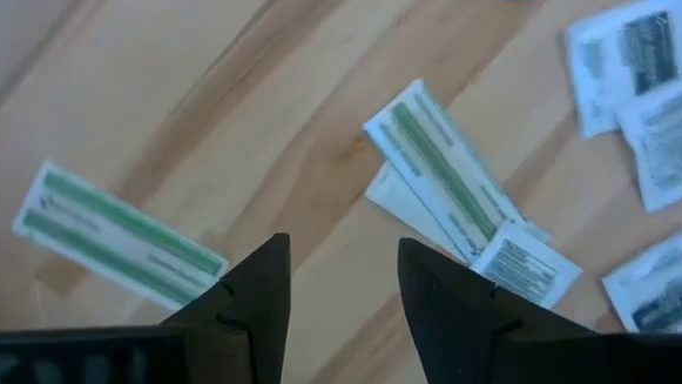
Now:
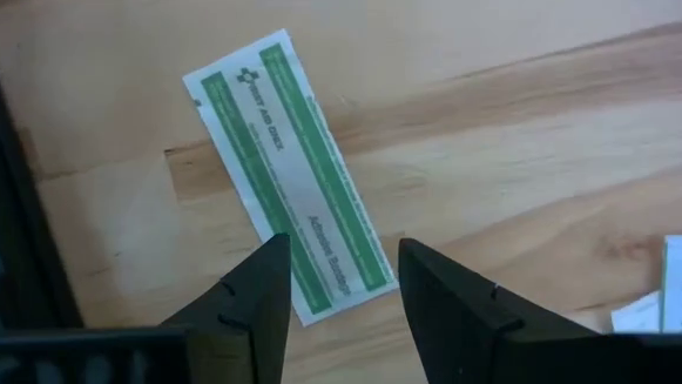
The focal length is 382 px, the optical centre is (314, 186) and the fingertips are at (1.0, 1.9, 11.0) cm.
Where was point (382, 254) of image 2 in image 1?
[205, 250]
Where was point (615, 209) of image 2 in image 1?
[327, 128]
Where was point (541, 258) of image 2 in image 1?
[304, 187]
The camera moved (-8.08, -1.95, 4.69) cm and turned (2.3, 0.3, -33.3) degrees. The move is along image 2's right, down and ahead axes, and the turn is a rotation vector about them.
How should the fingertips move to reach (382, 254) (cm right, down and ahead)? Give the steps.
Same point in image 1: (205, 250)
Lens distortion: small
Without the rotation = (205, 250) rotated by (-2.3, -0.3, 33.3) degrees = (181, 194)
Parallax in x = 181 - 382 = -201 px
Pixels from centre = 181 - 314 = -133 px
Depth = (focal length * move right - pixels from centre * move ahead) / parallax = (382 * (-8.08) - (-133) * 4.69) / (-201) = (-3086.56 - (-623.77)) / (-201) = -2462.79 / (-201) = 12.3 cm
Right of the camera = (x - centre x) * depth / focal length = (382 - 314) * 12.3 / 382 = 2.2 cm
Down from the camera = (y - centre y) * depth / focal length = (254 - 186) * 12.3 / 382 = 2.2 cm
Offset = (right, down, depth) - fingertips = (2.2, 2.2, 12.3) - (1.0, 1.9, 11.0) = (1.2, 0.3, 1.3) cm
Between the fingers? maybe
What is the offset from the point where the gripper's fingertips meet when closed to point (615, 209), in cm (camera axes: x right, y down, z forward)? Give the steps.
Same point in image 1: (327, 128)
Lens distortion: small
Without the rotation = (327, 128) rotated by (-2.3, -0.3, 33.3) degrees = (350, 159)
Parallax in x = 350 - 615 = -265 px
Pixels from centre = 350 - 314 = 36 px
Depth = (focal length * move right - pixels from centre * move ahead) / parallax = (382 * (-8.08) - 36 * 4.69) / (-265) = (-3086.56 - 168.84) / (-265) = -3255.4 / (-265) = 12.3 cm
Right of the camera ~ 9.9 cm
Down from the camera ~ 0.8 cm
Offset = (right, down, depth) - fingertips = (9.9, 0.8, 12.3) - (1.0, 1.9, 11.0) = (8.9, -1.1, 1.3) cm
Between the fingers? no
